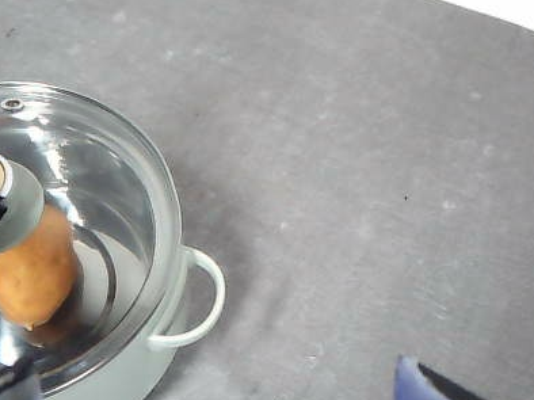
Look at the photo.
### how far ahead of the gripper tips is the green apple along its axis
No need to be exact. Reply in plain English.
I can't spot any green apple.

### Locate the potato and estimate the distance from the camera (mm).
x=33, y=273, 419 mm

